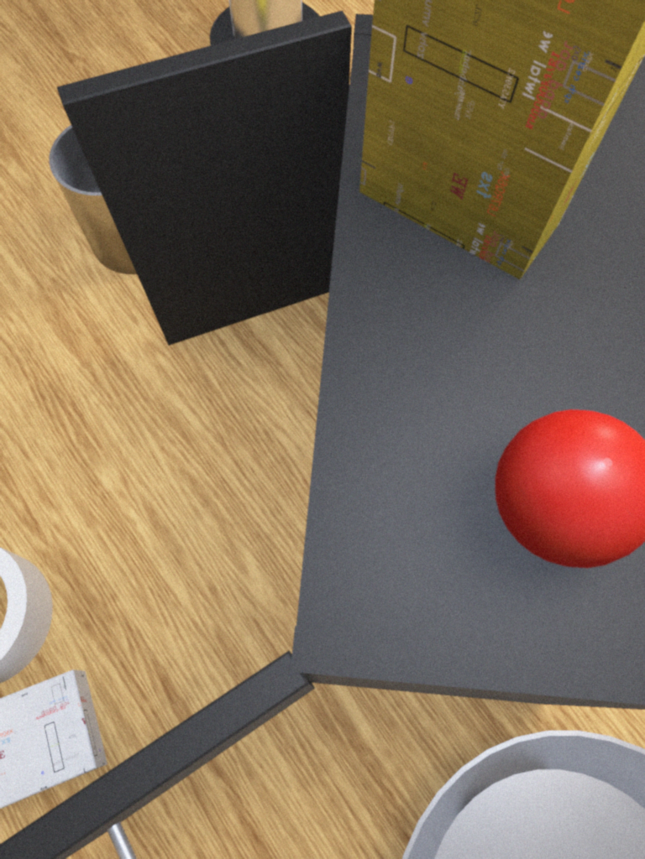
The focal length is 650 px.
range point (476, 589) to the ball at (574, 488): 63 millimetres
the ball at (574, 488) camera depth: 210 millimetres
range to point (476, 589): 250 millimetres
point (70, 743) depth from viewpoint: 443 millimetres
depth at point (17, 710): 450 millimetres
